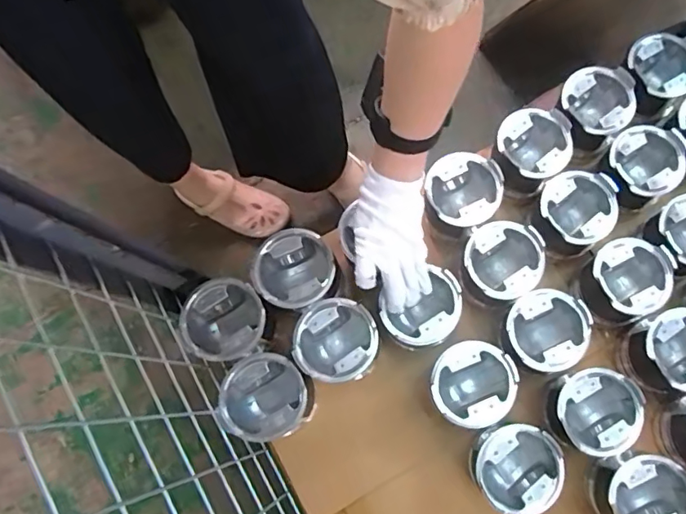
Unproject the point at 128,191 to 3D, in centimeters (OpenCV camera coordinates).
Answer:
(-45.8, -14.1, 122.1)

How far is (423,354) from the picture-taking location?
26.40 inches

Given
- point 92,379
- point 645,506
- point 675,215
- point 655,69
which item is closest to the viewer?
point 645,506

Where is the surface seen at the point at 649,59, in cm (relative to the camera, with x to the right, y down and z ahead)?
(44.2, -28.6, 68.2)

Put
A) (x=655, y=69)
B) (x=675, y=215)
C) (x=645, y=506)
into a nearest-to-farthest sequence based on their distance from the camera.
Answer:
(x=645, y=506), (x=675, y=215), (x=655, y=69)

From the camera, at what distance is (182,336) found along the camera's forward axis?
63.4 centimetres

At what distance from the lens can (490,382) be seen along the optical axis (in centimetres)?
60.7

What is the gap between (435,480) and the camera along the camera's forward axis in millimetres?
647

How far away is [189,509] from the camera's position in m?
0.681

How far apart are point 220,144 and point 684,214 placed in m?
0.962

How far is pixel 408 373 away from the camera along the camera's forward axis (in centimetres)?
67.5

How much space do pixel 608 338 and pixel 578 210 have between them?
0.183m

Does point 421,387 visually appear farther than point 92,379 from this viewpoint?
No

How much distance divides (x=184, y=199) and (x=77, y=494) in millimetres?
587

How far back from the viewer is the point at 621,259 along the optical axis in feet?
1.993

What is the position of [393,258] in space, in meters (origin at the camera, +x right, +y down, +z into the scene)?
(0.058, 0.002, 0.565)

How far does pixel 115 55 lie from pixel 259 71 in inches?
6.72

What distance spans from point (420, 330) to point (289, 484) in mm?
269

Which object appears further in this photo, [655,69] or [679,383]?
[655,69]

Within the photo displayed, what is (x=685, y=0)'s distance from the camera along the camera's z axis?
1156 mm

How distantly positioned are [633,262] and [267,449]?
54.1 centimetres

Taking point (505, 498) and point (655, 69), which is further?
point (655, 69)

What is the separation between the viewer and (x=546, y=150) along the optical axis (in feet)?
2.257
